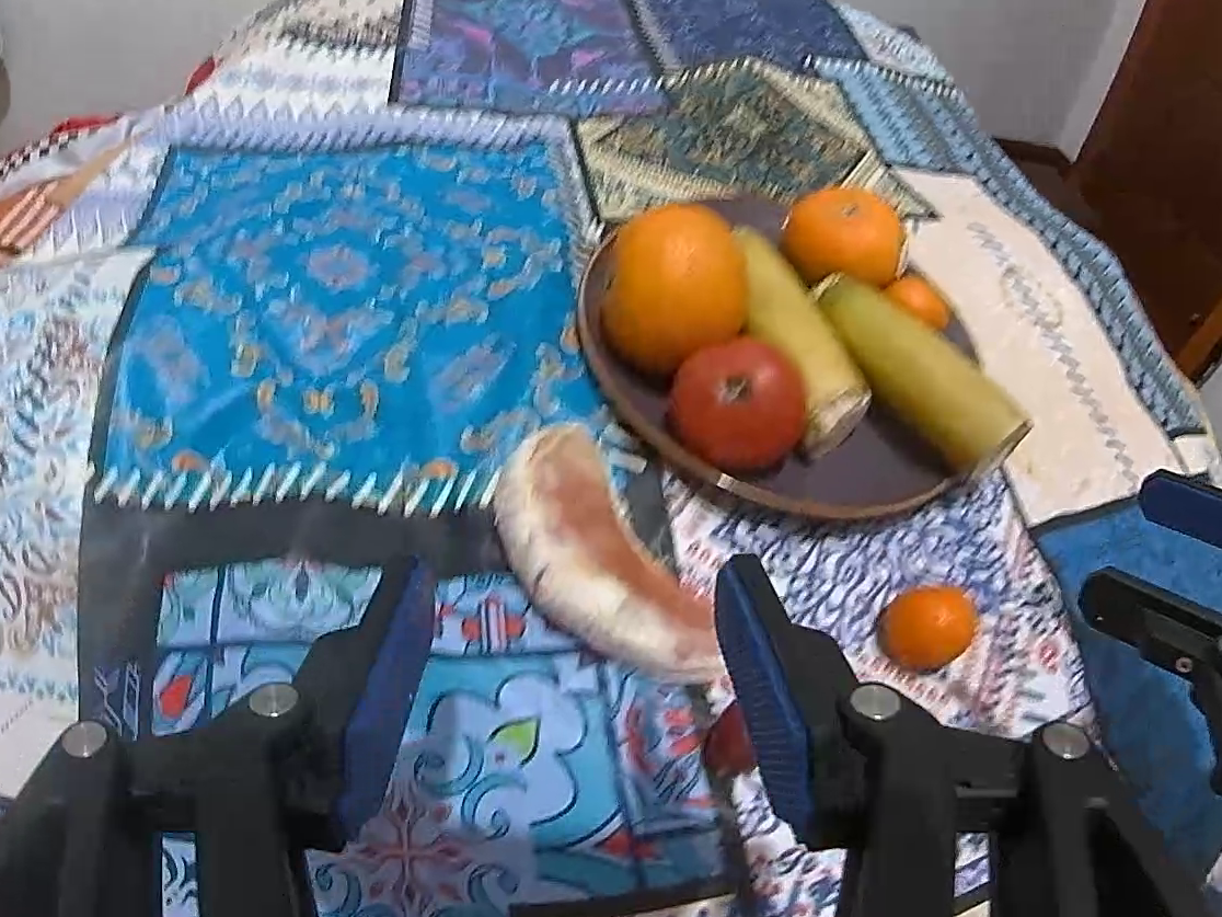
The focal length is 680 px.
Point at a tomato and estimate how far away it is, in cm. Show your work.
Position in the image: (738, 401)
Opposite edges: (677, 373), (804, 437)
Apparent size = √((804 - 677)² + (437 - 373)²) = 142 px
True size ≈ 5.1 cm
Distance from the camera = focal length · true size / apparent size = 680 · 5.1 / 142 = 24.4 cm
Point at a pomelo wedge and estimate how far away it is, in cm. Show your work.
Position in the image: (588, 560)
Opposite edges: (515, 454), (681, 684)
Apparent size = √((681 - 515)² + (684 - 454)²) = 284 px
True size ≈ 9.6 cm
Distance from the camera = focal length · true size / apparent size = 680 · 9.6 / 284 = 23.0 cm
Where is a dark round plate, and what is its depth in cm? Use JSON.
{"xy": [884, 463], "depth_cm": 26.0}
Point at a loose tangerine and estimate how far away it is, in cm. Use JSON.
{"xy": [927, 626], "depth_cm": 19.9}
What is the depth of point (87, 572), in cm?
19.8
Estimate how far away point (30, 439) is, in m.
0.204
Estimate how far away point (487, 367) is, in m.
0.275
